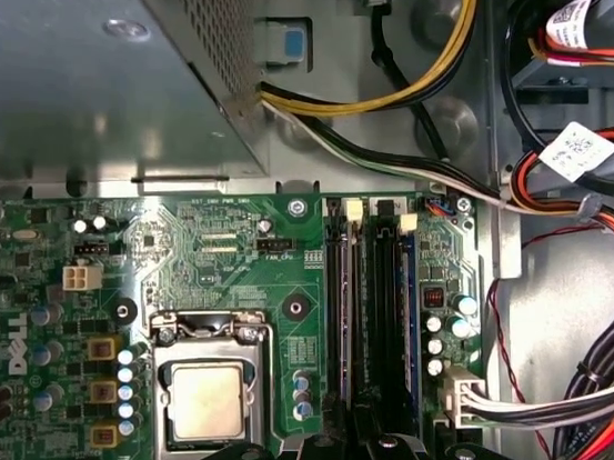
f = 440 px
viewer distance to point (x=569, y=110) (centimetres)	19.8
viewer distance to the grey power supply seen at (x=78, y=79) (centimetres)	8.4
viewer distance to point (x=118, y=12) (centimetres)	6.1
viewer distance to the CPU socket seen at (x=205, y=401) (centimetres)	18.5
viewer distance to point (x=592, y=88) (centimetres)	19.7
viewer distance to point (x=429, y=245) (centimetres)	19.1
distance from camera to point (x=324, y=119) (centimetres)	20.2
